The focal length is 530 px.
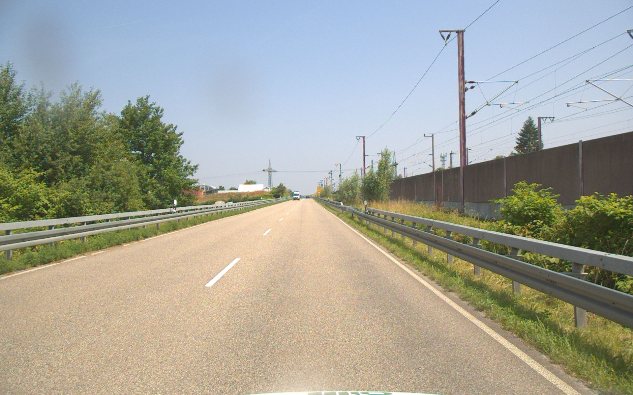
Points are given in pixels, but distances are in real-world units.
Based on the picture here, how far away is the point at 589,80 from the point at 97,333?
119 feet

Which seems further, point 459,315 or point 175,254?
point 175,254

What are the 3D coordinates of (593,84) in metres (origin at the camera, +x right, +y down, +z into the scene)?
(17.74, -6.84, 34.71)

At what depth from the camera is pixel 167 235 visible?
69.4 feet

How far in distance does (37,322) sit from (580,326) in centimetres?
658

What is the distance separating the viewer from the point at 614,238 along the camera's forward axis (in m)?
10.1

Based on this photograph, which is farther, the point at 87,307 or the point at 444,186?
the point at 444,186

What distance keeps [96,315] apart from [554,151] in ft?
63.9

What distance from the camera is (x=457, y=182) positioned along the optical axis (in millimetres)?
35612

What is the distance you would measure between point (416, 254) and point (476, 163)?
19.9 metres

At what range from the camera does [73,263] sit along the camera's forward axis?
12.3 meters

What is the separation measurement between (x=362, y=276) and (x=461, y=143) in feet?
84.6

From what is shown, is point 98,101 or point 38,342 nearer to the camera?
point 38,342

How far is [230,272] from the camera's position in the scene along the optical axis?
35.2ft

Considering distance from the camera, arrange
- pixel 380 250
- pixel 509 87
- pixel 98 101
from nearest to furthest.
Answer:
pixel 380 250
pixel 98 101
pixel 509 87

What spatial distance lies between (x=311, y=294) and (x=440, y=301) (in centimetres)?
200

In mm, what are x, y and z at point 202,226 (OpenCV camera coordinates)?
(-5985, 1534, 26809)

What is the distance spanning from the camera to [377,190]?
169 feet

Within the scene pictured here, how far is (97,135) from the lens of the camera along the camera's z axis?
73.0ft

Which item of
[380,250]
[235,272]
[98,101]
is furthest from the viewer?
[98,101]

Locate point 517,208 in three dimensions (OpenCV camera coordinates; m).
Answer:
(5.10, 0.36, 13.89)

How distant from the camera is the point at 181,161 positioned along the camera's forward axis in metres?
38.2

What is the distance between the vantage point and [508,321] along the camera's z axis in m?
6.50
